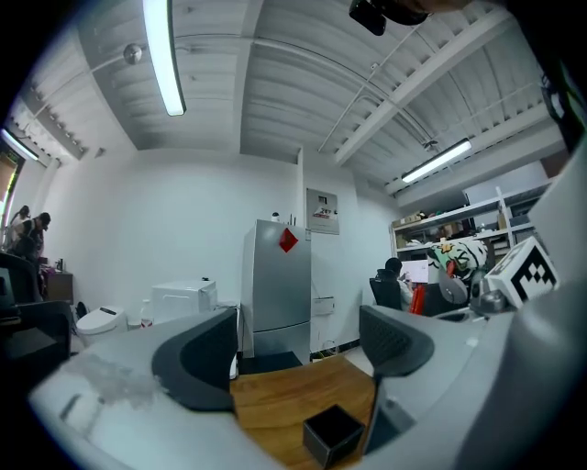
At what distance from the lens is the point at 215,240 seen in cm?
137.7

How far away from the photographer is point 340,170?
196.1 cm

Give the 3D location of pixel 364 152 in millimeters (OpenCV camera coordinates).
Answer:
(1053, -1322, 1837)

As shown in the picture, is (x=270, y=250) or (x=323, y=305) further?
(x=323, y=305)

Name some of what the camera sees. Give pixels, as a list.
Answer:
- holder (332, 433)

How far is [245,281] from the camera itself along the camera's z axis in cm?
115.7

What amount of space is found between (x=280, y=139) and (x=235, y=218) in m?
1.259

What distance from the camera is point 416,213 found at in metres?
1.883

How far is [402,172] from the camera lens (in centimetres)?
213.3

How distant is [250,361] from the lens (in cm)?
73.6

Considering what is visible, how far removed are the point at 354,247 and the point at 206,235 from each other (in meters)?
1.811

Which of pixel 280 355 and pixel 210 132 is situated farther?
pixel 210 132

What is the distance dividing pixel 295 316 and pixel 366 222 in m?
1.892

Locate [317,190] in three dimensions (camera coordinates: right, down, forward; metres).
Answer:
(0.269, -0.607, 1.719)

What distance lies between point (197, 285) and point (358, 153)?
8.345 ft

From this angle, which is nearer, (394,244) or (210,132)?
(210,132)

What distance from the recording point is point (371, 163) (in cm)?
205.7

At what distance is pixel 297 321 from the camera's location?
1.016 metres
